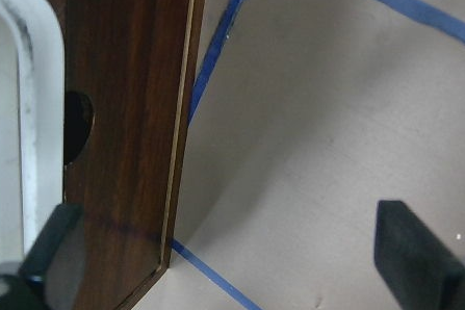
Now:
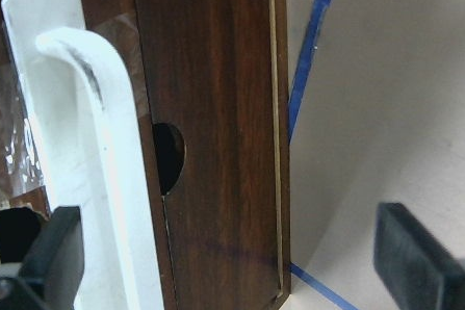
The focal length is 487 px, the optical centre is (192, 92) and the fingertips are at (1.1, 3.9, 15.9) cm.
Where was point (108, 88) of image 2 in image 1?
[41, 48]
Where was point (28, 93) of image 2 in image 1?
out of view
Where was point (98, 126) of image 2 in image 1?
[23, 87]
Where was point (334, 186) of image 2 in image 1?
[223, 170]
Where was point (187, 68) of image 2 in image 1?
[107, 38]
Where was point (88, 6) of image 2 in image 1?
out of view
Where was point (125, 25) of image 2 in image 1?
out of view
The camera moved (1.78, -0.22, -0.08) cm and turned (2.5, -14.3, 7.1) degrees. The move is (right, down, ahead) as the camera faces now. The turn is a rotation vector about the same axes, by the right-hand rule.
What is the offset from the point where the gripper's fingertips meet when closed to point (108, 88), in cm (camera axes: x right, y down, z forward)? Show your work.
In image 1: (41, 48)
Lens distortion: small
With the camera's turn undone = (41, 48) rotated by (-2.5, 14.3, -7.1) degrees = (164, 82)
Disparity in x = 164 - 108 = 56 px
Pixels from centre = 164 - 192 = -28 px
Depth = (focal length * move right - pixels from centre * move ahead) / disparity = (487 * 1.78 - (-28) * (-0.08)) / 56 = (866.86 - 2.24) / 56 = 864.62 / 56 = 15.4 cm
Right of the camera = (x - centre x) * depth / focal length = (108 - 192) * 15.4 / 487 = -2.7 cm
Down from the camera = (y - centre y) * depth / focal length = (88 - 92) * 15.4 / 487 = -0.1 cm
Offset = (right, down, depth) - fingertips = (-2.7, -0.1, 15.4) - (1.1, 3.9, 15.9) = (-3.8, -4.0, -0.5) cm
Would the fingertips close on that exact spot? no
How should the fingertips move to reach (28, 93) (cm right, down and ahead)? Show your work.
In image 1: out of view, so can't triangulate
Depth ≈ 16.4 cm
Right of the camera = (x - centre x) * depth / focal length = (28 - 192) * 16.4 / 487 = -5.5 cm
Down from the camera = (y - centre y) * depth / focal length = (93 - 92) * 16.4 / 487 = 0.0 cm
Offset = (right, down, depth) - fingertips = (-5.5, 0.0, 16.4) - (1.1, 3.9, 15.9) = (-6.6, -3.9, 0.5) cm
Would the fingertips close on that exact spot? no
